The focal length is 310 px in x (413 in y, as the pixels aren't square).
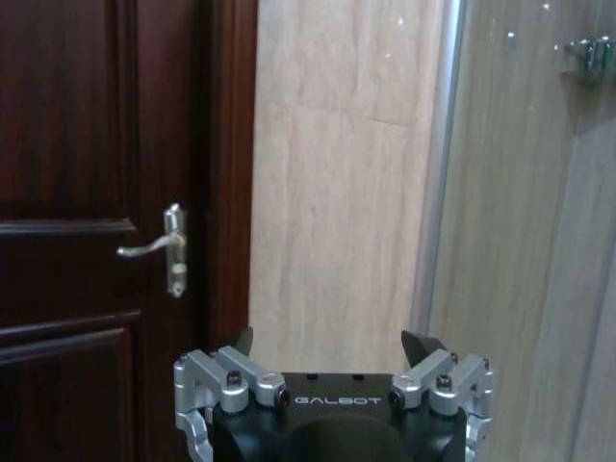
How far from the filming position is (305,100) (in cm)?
64.4

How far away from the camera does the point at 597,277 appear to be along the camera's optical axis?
0.571 m

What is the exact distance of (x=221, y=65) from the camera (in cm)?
54.7

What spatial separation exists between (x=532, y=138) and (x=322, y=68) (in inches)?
17.88

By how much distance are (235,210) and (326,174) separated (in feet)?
0.702

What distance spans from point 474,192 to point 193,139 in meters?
0.653

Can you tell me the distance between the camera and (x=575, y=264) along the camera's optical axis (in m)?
0.597

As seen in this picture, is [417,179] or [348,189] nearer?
[348,189]

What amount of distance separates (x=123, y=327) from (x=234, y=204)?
0.300 m

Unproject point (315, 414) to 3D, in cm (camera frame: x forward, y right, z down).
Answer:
(12.4, 0.1, 5.4)

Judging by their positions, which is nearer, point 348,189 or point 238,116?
point 238,116

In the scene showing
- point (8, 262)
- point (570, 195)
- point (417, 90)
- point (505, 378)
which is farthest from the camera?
point (417, 90)

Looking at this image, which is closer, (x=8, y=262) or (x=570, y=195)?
(x=8, y=262)

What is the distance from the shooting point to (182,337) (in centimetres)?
68.1

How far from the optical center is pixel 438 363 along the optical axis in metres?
0.141

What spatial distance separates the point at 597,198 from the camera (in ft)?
1.873

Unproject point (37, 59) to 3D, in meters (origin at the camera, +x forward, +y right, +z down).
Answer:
(0.510, -0.450, -0.215)

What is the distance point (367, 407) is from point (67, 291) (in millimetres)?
654

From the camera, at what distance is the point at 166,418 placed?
693 mm

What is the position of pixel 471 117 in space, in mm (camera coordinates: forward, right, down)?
(773, 392, -217)

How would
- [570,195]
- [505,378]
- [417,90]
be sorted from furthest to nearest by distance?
[417,90]
[505,378]
[570,195]

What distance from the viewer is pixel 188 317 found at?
2.231 feet

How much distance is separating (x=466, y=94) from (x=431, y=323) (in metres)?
0.458
